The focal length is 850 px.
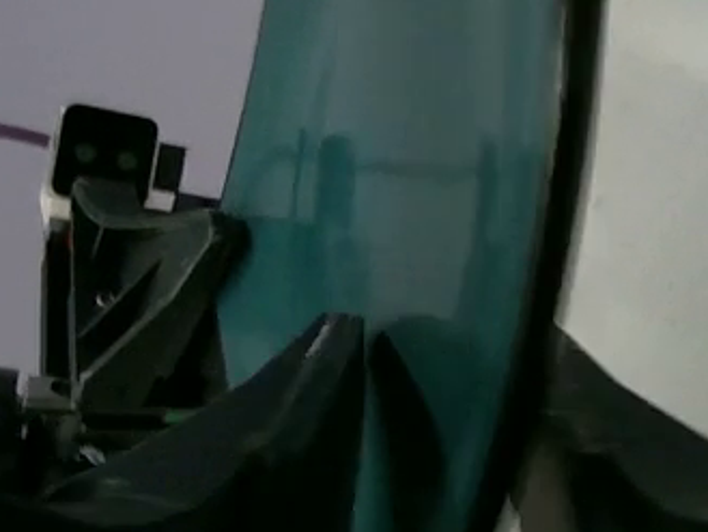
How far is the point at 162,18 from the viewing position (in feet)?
1.81

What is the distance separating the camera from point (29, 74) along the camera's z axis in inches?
21.70

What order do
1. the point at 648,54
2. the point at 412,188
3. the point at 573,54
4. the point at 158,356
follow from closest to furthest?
the point at 573,54
the point at 412,188
the point at 158,356
the point at 648,54

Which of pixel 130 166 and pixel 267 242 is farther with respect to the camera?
pixel 130 166

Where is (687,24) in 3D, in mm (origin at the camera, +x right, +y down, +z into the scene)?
(140, -101, 340)

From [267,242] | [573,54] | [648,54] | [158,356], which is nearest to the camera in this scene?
[573,54]

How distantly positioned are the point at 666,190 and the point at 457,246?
0.851 ft

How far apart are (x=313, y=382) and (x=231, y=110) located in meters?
0.50

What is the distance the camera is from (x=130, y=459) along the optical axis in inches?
3.39

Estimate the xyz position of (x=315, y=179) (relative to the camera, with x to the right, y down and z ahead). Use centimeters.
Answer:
(-0.8, -1.9, 18.4)

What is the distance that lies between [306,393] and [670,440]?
43 mm

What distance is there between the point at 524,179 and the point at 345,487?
0.199 feet

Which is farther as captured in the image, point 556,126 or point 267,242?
point 267,242

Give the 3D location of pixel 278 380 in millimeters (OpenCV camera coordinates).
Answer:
(-9, 14, 108)

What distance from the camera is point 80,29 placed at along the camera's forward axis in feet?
1.79

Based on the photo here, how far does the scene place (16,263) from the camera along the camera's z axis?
0.59m

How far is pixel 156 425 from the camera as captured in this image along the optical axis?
0.982ft

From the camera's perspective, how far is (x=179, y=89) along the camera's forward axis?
0.57m

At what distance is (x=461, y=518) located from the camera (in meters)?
0.10

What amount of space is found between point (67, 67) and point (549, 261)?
1.713 ft

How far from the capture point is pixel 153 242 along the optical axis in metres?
0.29

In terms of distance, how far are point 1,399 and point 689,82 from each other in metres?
0.30

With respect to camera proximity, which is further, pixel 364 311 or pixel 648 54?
pixel 648 54
